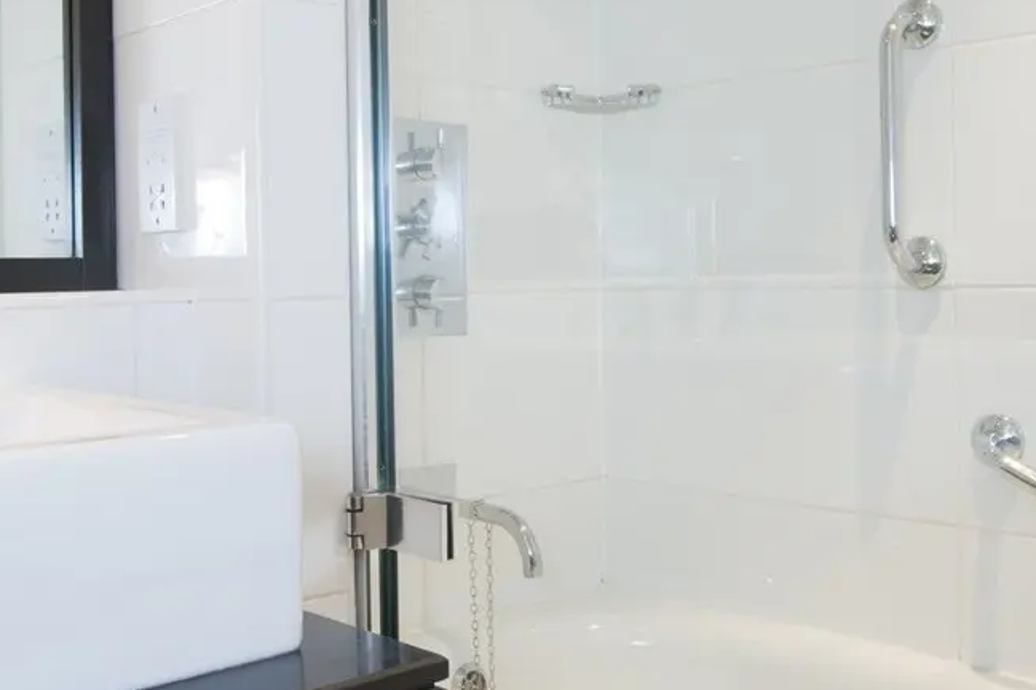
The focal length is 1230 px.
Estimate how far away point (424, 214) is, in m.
1.49
